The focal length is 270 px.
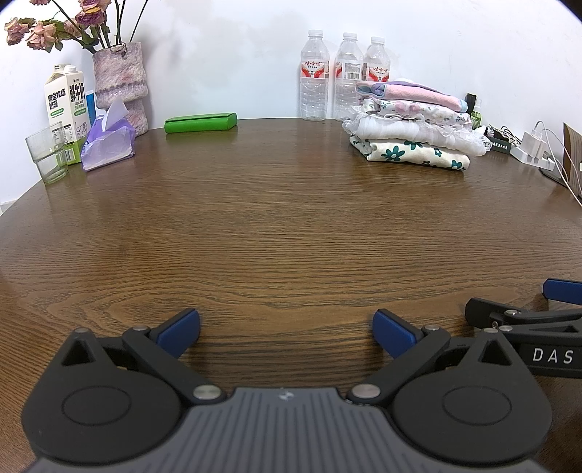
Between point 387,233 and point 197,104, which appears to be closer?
point 387,233

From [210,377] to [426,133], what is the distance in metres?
0.383

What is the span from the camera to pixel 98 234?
0.226m

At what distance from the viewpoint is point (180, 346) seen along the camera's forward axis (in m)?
0.113

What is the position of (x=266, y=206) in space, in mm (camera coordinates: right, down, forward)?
(-18, -37, 261)

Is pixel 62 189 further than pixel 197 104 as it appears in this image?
No

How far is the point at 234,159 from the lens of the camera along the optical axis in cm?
36.7

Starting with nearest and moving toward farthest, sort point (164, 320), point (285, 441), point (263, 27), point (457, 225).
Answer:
point (285, 441) → point (164, 320) → point (457, 225) → point (263, 27)

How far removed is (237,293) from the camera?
0.565 feet

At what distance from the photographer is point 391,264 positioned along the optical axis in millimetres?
193

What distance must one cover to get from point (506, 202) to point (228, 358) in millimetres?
399

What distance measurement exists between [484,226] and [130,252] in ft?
1.145

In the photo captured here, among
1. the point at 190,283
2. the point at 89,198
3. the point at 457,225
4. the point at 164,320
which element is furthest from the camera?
the point at 89,198

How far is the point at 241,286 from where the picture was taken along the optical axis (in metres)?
0.177

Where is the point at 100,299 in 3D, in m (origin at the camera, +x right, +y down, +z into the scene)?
(-0.133, 0.039, 0.161)

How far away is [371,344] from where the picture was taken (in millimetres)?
141

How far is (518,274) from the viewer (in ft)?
0.585

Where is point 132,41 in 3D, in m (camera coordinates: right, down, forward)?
(-0.383, -0.511, 0.458)

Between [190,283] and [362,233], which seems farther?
[362,233]

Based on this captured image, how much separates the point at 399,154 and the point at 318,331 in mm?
303

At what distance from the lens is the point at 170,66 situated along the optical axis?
1.700ft

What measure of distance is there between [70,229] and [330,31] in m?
0.630

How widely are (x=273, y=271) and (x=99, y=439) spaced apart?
15.9 centimetres
